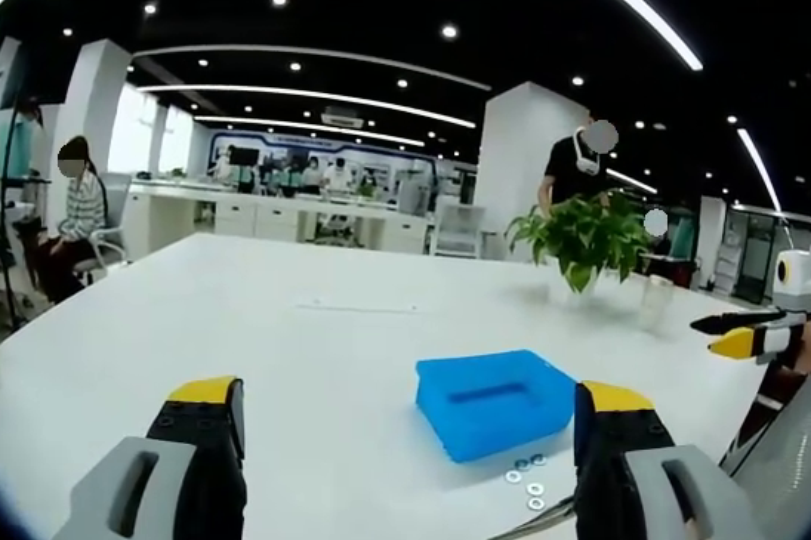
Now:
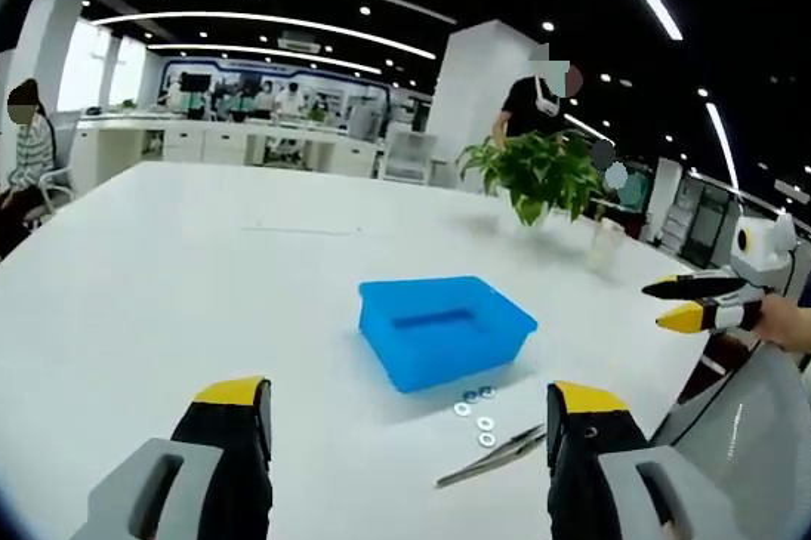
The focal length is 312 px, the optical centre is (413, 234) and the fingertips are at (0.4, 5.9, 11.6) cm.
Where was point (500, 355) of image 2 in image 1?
[552, 425]
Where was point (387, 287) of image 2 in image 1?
[443, 364]
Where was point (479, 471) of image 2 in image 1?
[527, 533]
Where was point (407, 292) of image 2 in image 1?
[462, 368]
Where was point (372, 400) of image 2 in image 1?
[427, 470]
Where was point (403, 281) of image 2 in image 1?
[458, 358]
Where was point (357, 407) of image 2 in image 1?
[413, 477]
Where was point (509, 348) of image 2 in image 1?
[561, 417]
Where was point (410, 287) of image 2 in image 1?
[465, 363]
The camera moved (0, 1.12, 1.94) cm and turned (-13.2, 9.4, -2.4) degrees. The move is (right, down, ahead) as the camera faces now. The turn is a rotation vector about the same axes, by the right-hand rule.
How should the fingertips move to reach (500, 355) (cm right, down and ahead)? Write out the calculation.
Same point in image 1: (552, 425)
Lens distortion: too large to triangulate
Depth ~ 30.4 cm
Right of the camera ~ 9.3 cm
Down from the camera ~ 12.9 cm
Offset = (right, down, depth) - fingertips = (9.3, 12.9, 30.4) - (0.4, 5.9, 11.6) = (8.9, 7.0, 18.8) cm
Between the fingers? no
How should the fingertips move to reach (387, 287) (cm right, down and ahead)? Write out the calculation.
Same point in image 1: (443, 364)
Lens distortion: small
Without the rotation = (443, 364) rotated by (13.2, -9.4, 2.4) degrees = (388, 286)
Parallax in x = 388 - 387 = 1 px, too small to triangulate
Depth ~ 33.3 cm
Right of the camera = (x - centre x) * depth / focal length = (387 - 413) * 33.3 / 312 = -2.8 cm
Down from the camera = (y - centre y) * depth / focal length = (287 - 234) * 33.3 / 312 = 5.7 cm
Offset = (right, down, depth) - fingertips = (-2.8, 5.7, 33.3) - (0.4, 5.9, 11.6) = (-3.2, -0.2, 21.7) cm
Between the fingers? no
